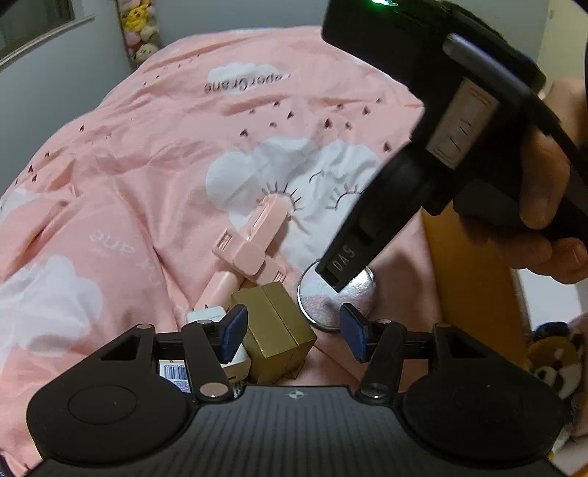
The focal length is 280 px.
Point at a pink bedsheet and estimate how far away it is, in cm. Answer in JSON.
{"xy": [113, 217], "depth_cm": 23.7}
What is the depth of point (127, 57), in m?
1.366
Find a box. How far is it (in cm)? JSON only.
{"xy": [278, 340], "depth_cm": 18.1}
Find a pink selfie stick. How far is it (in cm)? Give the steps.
Location: (241, 250)
Edges: (214, 244), (280, 265)
Size in the image = √((280 - 214)² + (265 - 244)²) = 69 px
Physical size ≈ 6.5 cm
Depth = focal length × physical size / size in the image = 280 × 6.5 / 69 = 26.4 cm
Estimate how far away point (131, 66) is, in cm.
144.2
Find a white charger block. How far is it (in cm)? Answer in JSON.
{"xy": [237, 370], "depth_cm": 18.0}
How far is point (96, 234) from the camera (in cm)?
21.0
